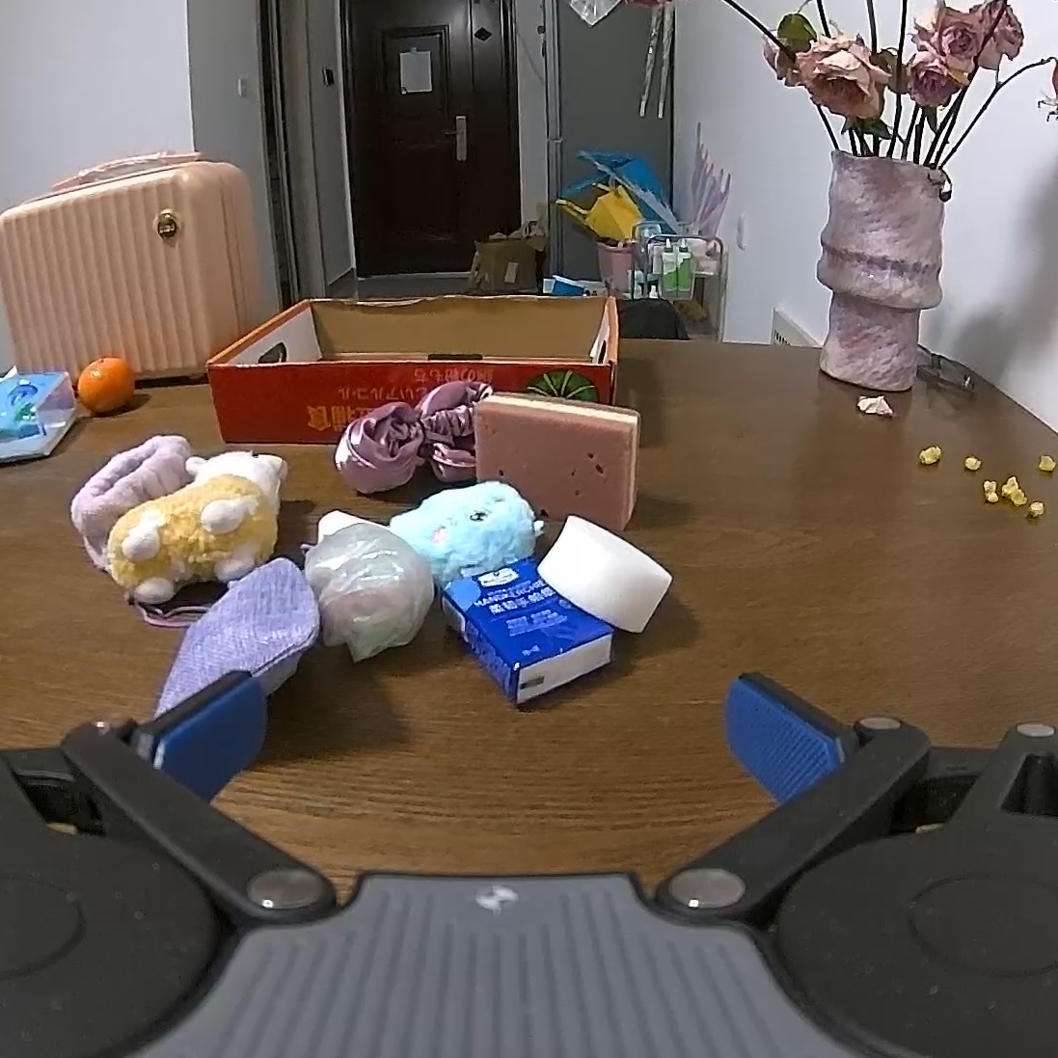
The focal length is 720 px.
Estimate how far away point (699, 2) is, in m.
2.04
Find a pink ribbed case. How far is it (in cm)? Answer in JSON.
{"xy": [136, 258], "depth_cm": 66.1}
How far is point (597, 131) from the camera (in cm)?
284.1
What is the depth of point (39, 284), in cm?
66.8
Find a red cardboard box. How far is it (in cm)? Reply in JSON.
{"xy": [285, 402], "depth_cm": 55.6}
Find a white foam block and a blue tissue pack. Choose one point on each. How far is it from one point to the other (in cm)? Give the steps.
White foam block: pixel (612, 581), depth ≈ 32.8 cm
Blue tissue pack: pixel (532, 637), depth ≈ 31.6 cm
Gap across the image ≈ 4.4 cm
Depth gap = 32.8 − 31.6 = 1.2 cm
Total distance = √(gap across the image² + depth gap²) = √(4.4² + 1.2²) = 4.6 cm
